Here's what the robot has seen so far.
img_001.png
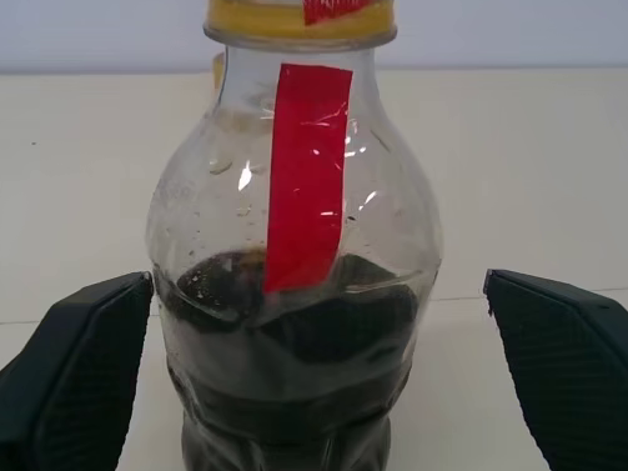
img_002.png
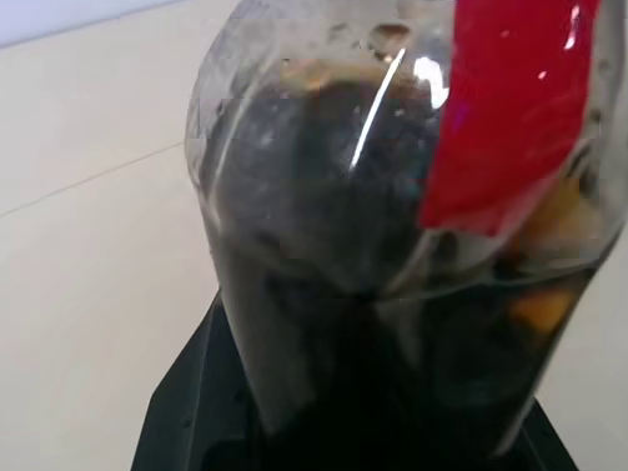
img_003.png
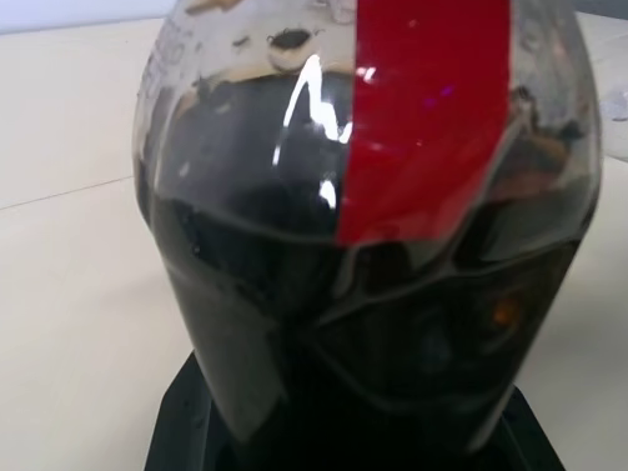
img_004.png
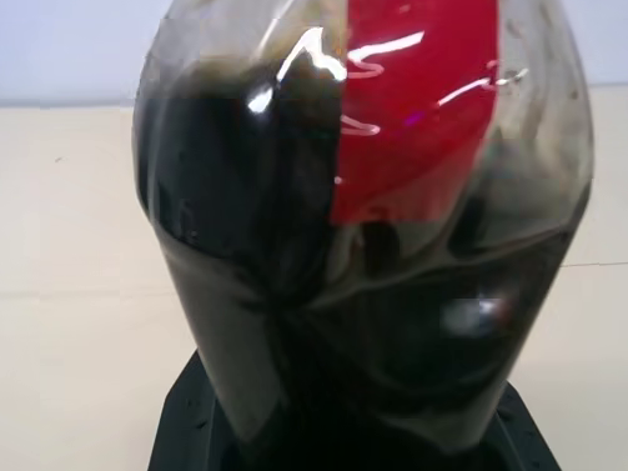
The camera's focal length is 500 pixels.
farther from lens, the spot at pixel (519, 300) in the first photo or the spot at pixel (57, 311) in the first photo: spot at pixel (519, 300) in the first photo
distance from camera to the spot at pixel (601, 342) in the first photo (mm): 71
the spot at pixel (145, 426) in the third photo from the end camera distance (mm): 76
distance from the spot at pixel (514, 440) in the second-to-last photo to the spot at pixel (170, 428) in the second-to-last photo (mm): 48
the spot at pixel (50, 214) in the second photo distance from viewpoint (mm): 263
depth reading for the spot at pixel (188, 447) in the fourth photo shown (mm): 60
